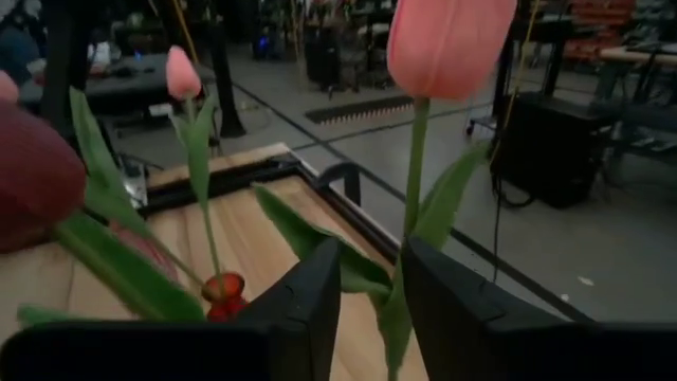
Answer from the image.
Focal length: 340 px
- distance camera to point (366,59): 4776 millimetres
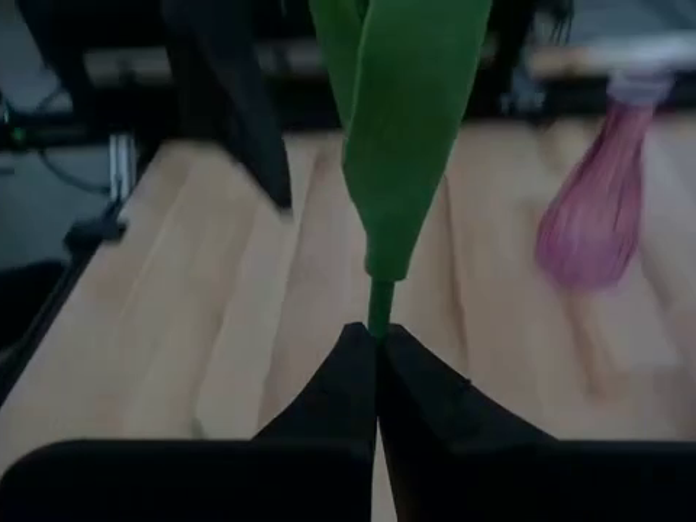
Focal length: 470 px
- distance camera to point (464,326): 338 millimetres
